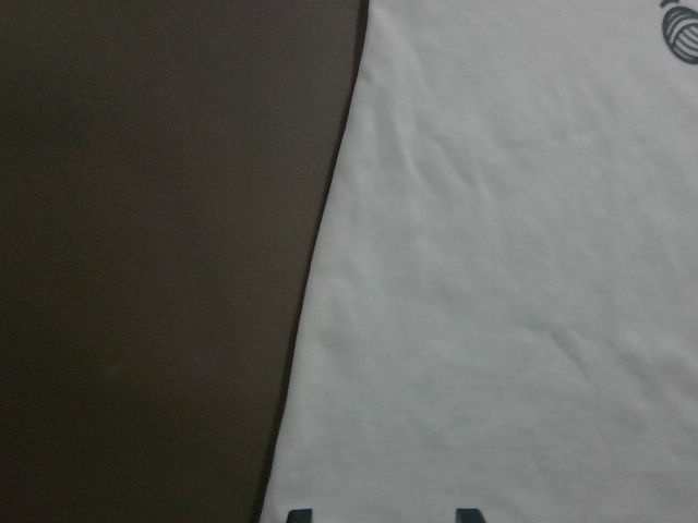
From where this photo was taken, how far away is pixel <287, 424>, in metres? About 0.168 metres
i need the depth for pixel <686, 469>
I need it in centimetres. About 19.7 centimetres
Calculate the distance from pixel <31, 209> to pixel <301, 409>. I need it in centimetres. About 10.8 centimetres
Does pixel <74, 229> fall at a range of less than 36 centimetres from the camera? Yes
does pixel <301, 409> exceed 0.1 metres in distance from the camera Yes
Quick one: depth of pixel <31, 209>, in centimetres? About 16.1 centimetres
